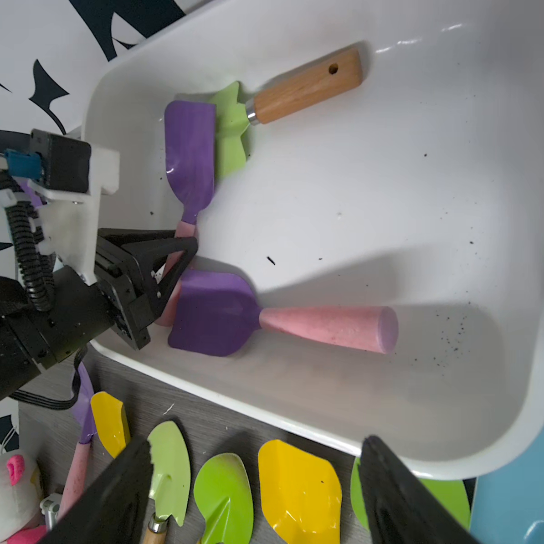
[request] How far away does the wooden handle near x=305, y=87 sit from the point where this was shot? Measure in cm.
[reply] 22.0 centimeters
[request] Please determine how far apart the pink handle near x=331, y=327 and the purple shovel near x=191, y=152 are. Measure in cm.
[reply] 19.6 centimeters
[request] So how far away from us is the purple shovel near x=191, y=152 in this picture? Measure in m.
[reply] 0.286 meters
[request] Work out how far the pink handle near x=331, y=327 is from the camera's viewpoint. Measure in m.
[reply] 0.209 meters
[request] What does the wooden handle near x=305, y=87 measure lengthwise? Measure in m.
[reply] 0.083 meters
